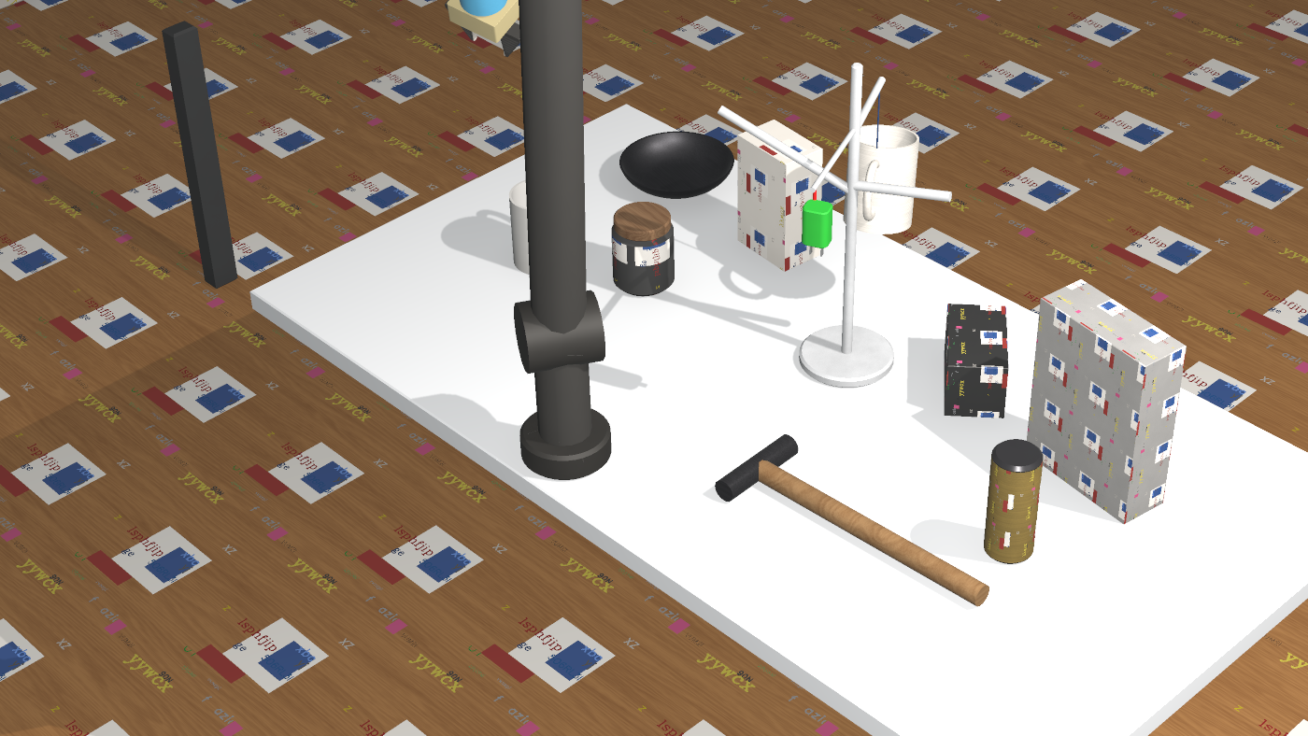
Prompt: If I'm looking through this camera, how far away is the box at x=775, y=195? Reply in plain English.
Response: The depth of the box at x=775, y=195 is 2.77 m.

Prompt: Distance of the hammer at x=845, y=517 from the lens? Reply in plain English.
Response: The distance between the lens and the hammer at x=845, y=517 is 2.41 m.

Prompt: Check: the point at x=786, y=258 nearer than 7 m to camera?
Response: Yes

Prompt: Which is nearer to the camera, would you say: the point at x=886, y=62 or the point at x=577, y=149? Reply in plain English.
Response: Of the point at x=886, y=62 and the point at x=577, y=149, the lower depth value goes to the point at x=577, y=149.

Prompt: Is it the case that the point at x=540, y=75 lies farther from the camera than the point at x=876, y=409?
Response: No

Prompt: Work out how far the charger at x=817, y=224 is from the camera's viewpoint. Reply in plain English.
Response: Measured from the camera, the charger at x=817, y=224 is 2.38 m away.

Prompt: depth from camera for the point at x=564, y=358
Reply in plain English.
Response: The point at x=564, y=358 appears at a camera distance of 2.41 m.

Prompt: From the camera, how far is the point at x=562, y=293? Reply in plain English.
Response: The distance from the camera to the point at x=562, y=293 is 2.36 m.

